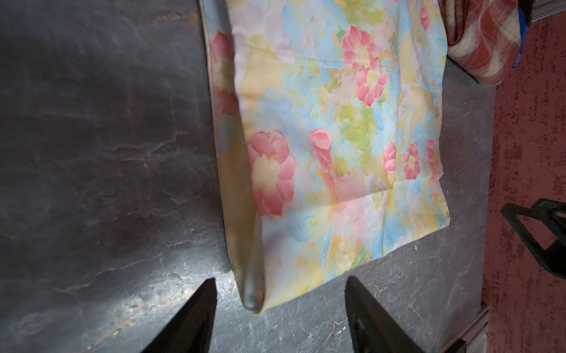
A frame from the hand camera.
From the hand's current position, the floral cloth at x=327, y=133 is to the right.
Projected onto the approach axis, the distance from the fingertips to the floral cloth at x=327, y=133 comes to 0.098 metres.
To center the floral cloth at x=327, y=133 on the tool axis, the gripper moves 0.040 metres to the right and 0.044 metres up.
